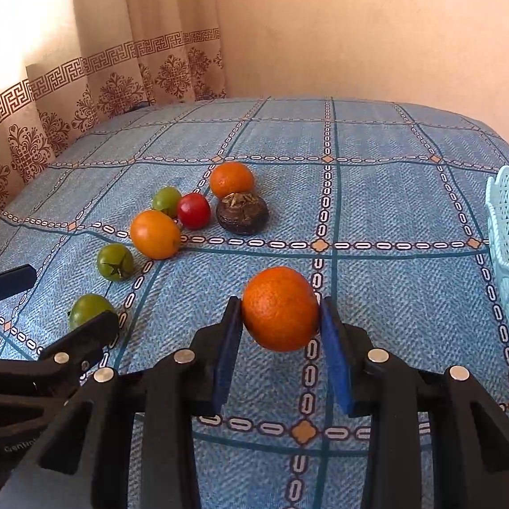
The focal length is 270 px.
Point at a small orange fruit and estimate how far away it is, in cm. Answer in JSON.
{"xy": [280, 307], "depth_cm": 10.7}
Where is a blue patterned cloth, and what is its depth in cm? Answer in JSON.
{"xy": [371, 190], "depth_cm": 23.9}
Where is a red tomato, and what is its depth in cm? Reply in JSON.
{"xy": [194, 209], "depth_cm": 21.2}
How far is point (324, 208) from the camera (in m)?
0.226
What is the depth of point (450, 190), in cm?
23.3
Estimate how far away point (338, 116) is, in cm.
39.1
